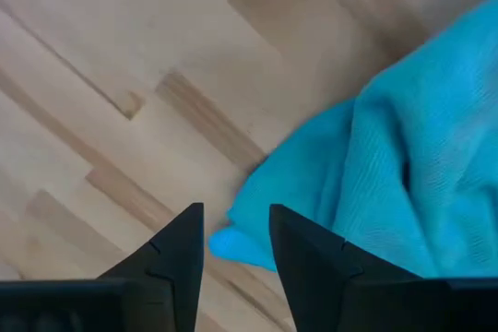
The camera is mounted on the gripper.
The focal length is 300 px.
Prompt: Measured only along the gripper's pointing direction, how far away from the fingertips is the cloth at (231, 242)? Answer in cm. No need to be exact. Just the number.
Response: 7

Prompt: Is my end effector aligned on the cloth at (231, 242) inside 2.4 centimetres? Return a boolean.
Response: false

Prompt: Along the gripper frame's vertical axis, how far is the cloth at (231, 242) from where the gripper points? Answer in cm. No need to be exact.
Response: 6 down

